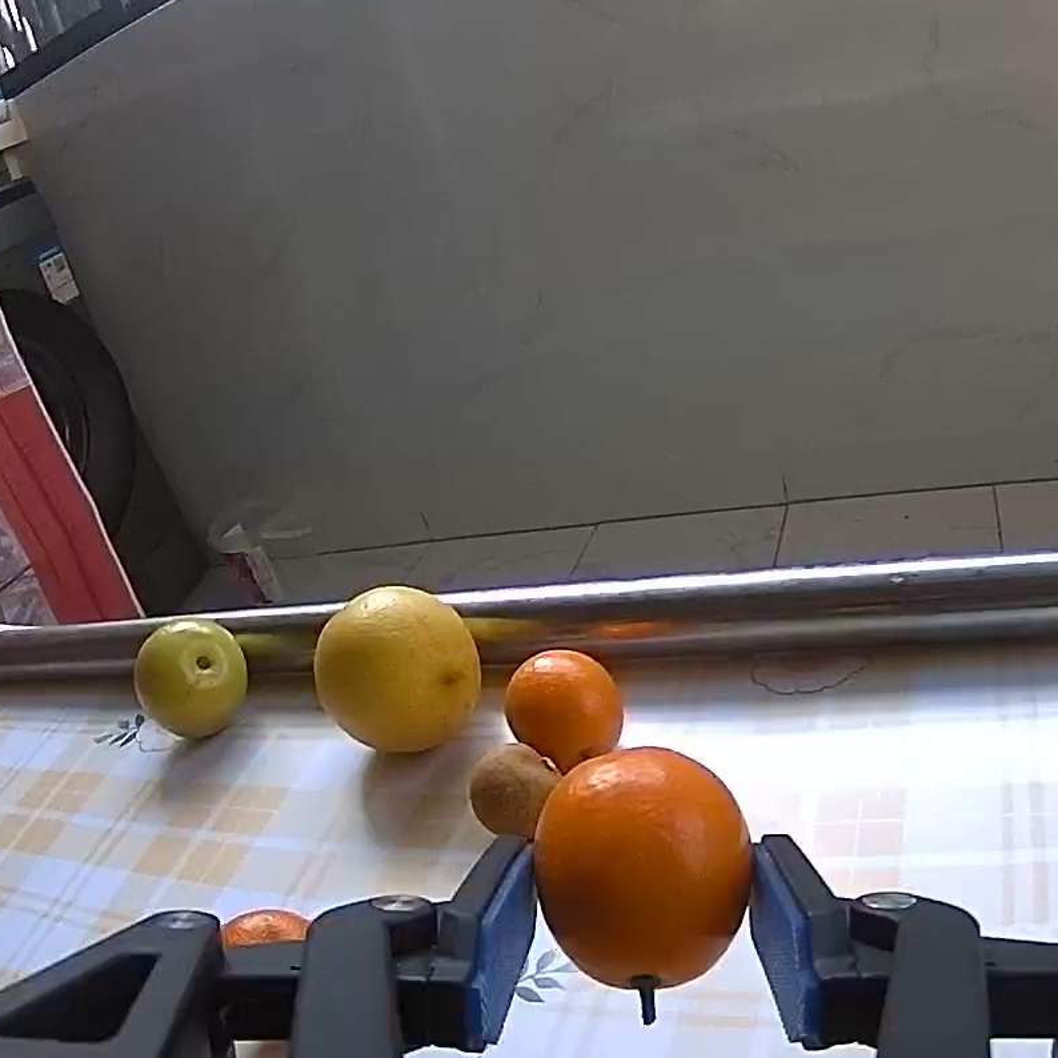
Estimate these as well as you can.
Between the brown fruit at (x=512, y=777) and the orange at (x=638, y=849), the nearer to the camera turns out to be the orange.
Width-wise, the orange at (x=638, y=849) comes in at 30 mm.
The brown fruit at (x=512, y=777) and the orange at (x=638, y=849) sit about 149 mm from each other.
